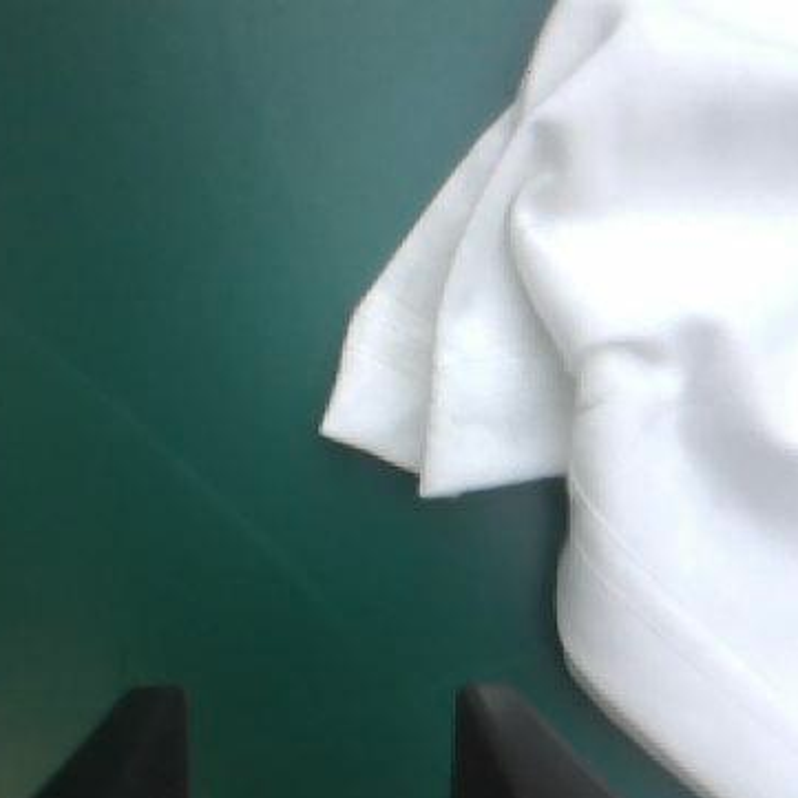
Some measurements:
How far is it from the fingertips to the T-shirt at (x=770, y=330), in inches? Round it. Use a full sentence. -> From the fingertips, the distance to the T-shirt at (x=770, y=330) comes to 5in.
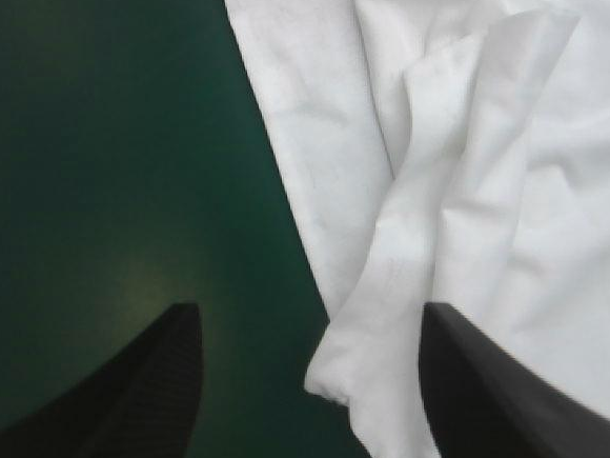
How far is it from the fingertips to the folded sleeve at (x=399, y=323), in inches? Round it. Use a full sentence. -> From the fingertips, the distance to the folded sleeve at (x=399, y=323) comes to 5in.
